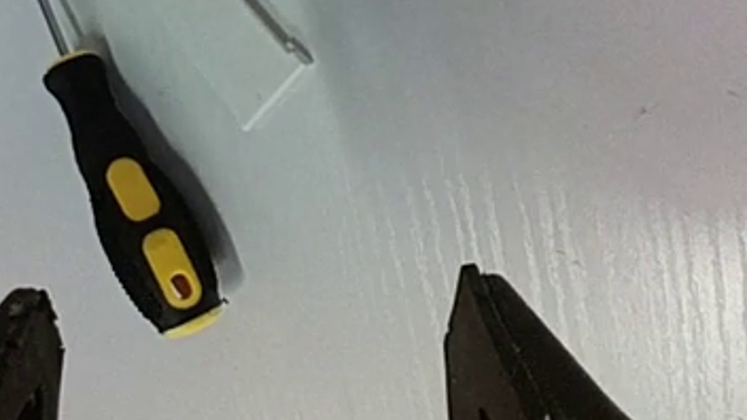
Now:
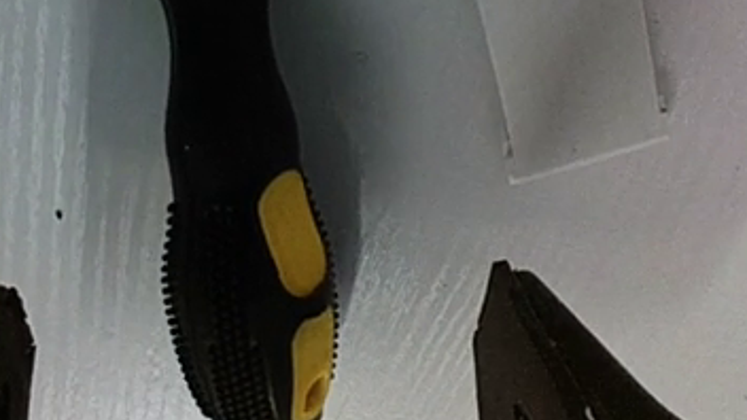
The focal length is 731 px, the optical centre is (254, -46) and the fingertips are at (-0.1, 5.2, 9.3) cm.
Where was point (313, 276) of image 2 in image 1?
[150, 209]
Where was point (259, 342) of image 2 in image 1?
[134, 260]
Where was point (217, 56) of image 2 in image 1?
[78, 114]
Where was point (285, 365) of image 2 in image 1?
[148, 268]
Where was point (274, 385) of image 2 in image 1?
[151, 284]
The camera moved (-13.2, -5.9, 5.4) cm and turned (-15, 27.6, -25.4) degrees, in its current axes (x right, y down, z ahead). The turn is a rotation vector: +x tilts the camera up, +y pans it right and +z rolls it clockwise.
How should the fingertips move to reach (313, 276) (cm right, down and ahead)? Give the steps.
In image 1: (150, 209)
Lens distortion: large, but it has little effect on this depth
With the camera's turn undone = (150, 209) rotated by (15, -27.6, 25.4) degrees = (-328, -123)
Disparity in x = -328 - 313 = -641 px
Pixels from centre = -328 - 254 = -582 px
Depth = (focal length * move right - pixels from centre * move ahead) / disparity = (731 * (-13.2) - (-582) * 5.4) / (-641) = (-9649.2 - (-3142.8)) / (-641) = -6506.4 / (-641) = 10.2 cm
Right of the camera ~ 0.9 cm
Down from the camera ~ 4.8 cm
Offset = (right, down, depth) - fingertips = (0.9, 4.8, 10.2) - (-0.1, 5.2, 9.3) = (1.0, -0.4, 0.9) cm
Between the fingers? maybe
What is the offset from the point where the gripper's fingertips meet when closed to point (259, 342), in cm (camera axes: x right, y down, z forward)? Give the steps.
In image 1: (134, 260)
Lens distortion: large, but it has little effect on this depth
With the camera's turn undone = (134, 260) rotated by (15, -27.6, 25.4) degrees = (-373, -76)
Disparity in x = -373 - 259 = -632 px
Pixels from centre = -373 - 254 = -627 px
Depth = (focal length * move right - pixels from centre * move ahead) / disparity = (731 * (-13.2) - (-627) * 5.4) / (-632) = (-9649.2 - (-3385.8)) / (-632) = -6263.4 / (-632) = 9.9 cm
Right of the camera ~ 0.1 cm
Down from the camera ~ 5.8 cm
Offset = (right, down, depth) - fingertips = (0.1, 5.8, 9.9) - (-0.1, 5.2, 9.3) = (0.2, 0.6, 0.6) cm
Between the fingers? yes
